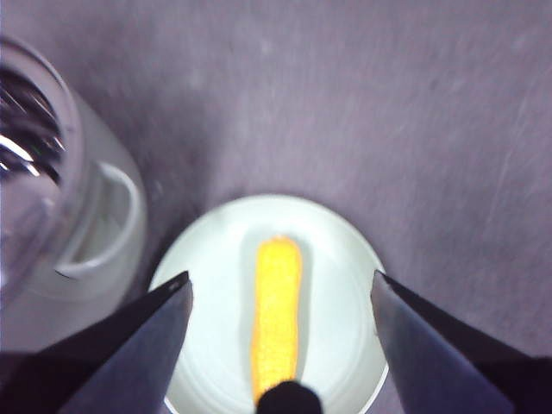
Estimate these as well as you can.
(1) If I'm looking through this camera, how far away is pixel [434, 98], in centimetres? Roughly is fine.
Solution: 41
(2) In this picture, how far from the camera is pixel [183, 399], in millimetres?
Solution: 301
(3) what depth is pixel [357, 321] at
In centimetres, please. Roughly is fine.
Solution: 33
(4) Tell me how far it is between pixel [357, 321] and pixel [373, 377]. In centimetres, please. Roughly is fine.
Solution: 5
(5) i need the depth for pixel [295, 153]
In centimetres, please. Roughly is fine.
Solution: 39
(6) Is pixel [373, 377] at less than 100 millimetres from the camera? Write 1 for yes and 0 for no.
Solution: 0
